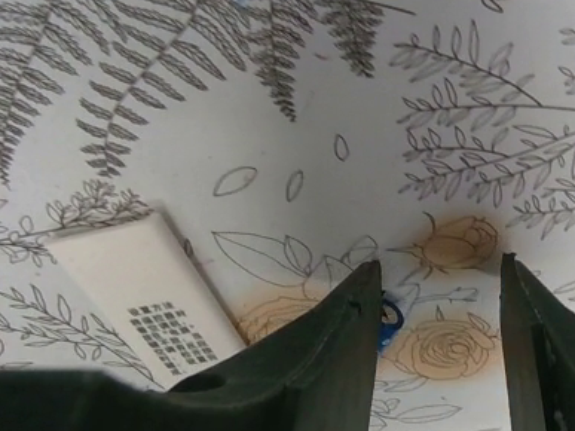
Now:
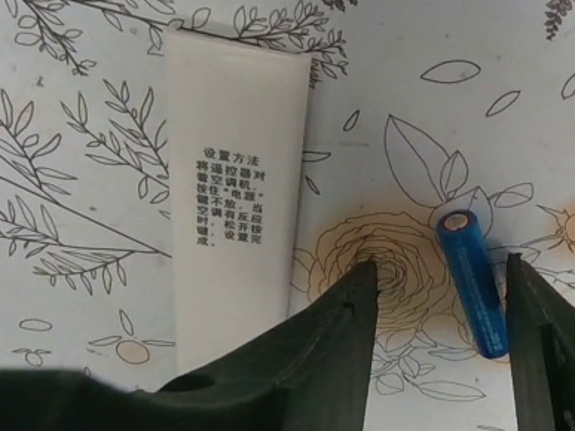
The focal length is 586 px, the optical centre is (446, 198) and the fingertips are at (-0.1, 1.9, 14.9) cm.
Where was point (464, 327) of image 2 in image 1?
[400, 362]
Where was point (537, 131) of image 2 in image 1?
[340, 194]
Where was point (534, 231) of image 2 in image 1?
[400, 270]
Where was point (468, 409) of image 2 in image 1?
[453, 422]
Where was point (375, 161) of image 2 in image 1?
[227, 269]
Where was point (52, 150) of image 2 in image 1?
[3, 351]
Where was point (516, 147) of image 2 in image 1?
[332, 214]
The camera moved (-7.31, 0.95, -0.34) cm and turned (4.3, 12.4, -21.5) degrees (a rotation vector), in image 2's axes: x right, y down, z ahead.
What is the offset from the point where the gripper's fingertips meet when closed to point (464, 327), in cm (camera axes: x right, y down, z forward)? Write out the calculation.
Same point in image 1: (400, 362)
Lens distortion: small
With the camera's turn undone = (400, 362) rotated by (-4.3, -12.4, 21.5) degrees = (197, 364)
Disparity in x = 197 - 464 = -267 px
Pixels from centre = 197 - 446 = -249 px
Depth = (focal length * move right - pixels from centre * move ahead) / disparity = (586 * (-7.31) - (-249) * (-0.34)) / (-267) = (-4283.66 - 84.66) / (-267) = -4368.32 / (-267) = 16.4 cm
Right of the camera = (x - centre x) * depth / focal length = (464 - 446) * 16.4 / 586 = 0.5 cm
Down from the camera = (y - centre y) * depth / focal length = (327 - 198) * 16.4 / 586 = 3.6 cm
From the fingertips = (right, down, depth) - fingertips = (0.5, 3.6, 16.4) - (-0.1, 1.9, 14.9) = (0.6, 1.7, 1.5) cm
Is that point where the fingertips would close? no
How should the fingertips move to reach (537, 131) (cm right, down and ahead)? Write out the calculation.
Same point in image 1: (340, 194)
Lens distortion: small
With the camera's turn undone = (340, 194) rotated by (-4.3, -12.4, 21.5) degrees = (206, 173)
Disparity in x = 206 - 537 = -331 px
Pixels from centre = 206 - 446 = -240 px
Depth = (focal length * move right - pixels from centre * move ahead) / disparity = (586 * (-7.31) - (-240) * (-0.34)) / (-331) = (-4283.66 - 81.6) / (-331) = -4365.26 / (-331) = 13.2 cm
Right of the camera = (x - centre x) * depth / focal length = (537 - 446) * 13.2 / 586 = 2.0 cm
Down from the camera = (y - centre y) * depth / focal length = (131 - 198) * 13.2 / 586 = -1.5 cm
From the fingertips = (right, down, depth) - fingertips = (2.0, -1.5, 13.2) - (-0.1, 1.9, 14.9) = (2.1, -3.4, -1.7) cm
Is that point where the fingertips would close? no
